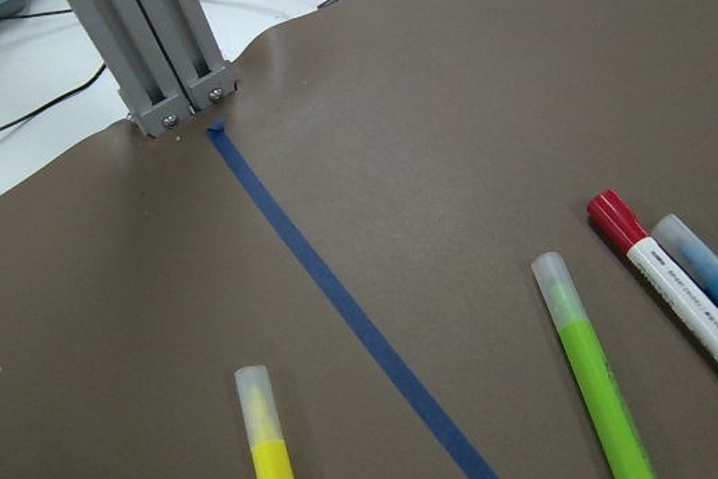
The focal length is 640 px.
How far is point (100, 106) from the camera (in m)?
0.593
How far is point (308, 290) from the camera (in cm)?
33.2
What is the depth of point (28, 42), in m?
0.664
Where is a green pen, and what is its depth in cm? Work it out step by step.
Pixel: (628, 461)
Edge pixels: (579, 386), (611, 372)
Size in pixels = √((611 - 579)² + (386 - 372)²) = 35 px
Real size ≈ 1.5 cm
Distance = focal length · real size / size in pixels = 640 · 1.5 / 35 = 27.4 cm
